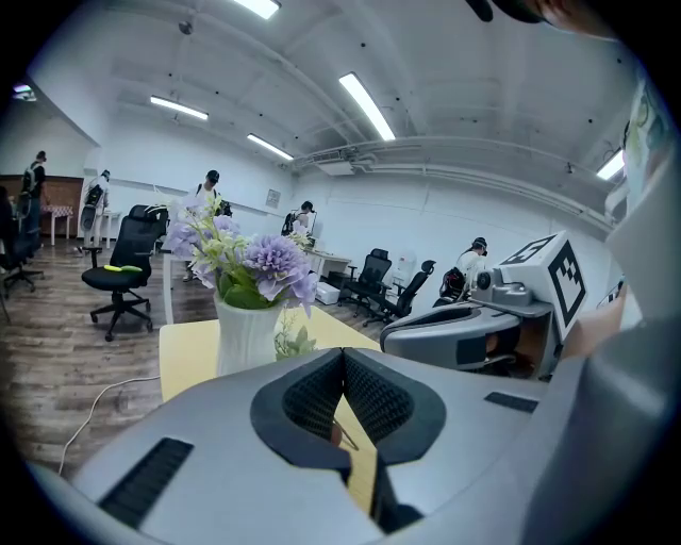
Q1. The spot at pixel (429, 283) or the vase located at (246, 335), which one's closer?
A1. Should be the vase located at (246, 335).

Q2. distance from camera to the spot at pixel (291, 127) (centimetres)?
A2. The depth is 323 centimetres.

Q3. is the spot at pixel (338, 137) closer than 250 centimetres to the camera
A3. No

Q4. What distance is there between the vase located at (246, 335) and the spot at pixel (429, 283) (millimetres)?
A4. Estimated: 3572 millimetres.

